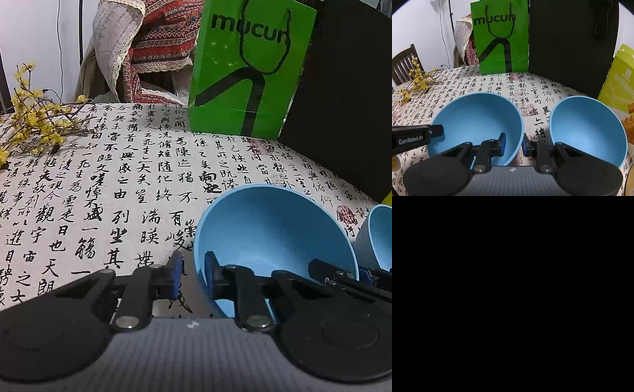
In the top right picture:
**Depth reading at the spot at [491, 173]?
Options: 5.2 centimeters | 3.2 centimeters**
5.2 centimeters

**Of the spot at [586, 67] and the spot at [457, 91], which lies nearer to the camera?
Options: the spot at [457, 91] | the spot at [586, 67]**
the spot at [586, 67]

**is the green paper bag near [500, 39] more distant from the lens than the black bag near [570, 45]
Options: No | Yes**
Yes

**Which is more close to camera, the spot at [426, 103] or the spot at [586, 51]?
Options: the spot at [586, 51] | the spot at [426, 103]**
the spot at [586, 51]

